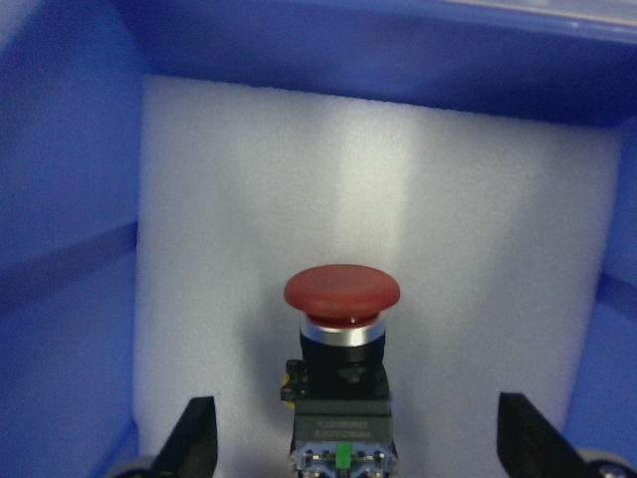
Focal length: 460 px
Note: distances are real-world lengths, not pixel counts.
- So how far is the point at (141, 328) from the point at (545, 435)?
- 145 mm
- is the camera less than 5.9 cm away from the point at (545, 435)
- nope
